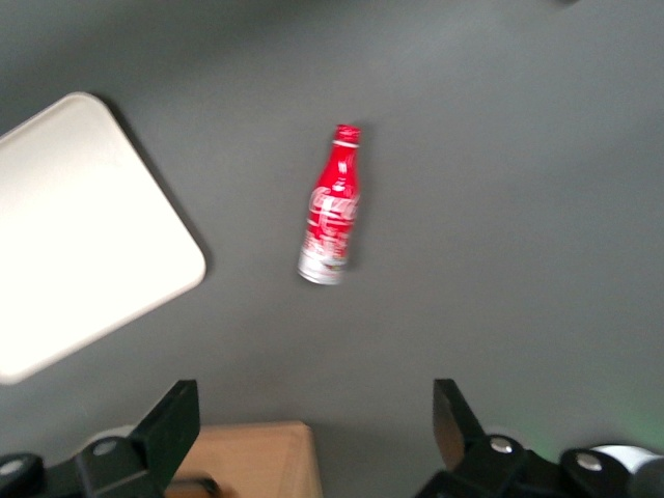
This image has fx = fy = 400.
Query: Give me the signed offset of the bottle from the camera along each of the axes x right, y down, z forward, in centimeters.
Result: (-0.4, -4.9, 46.3)
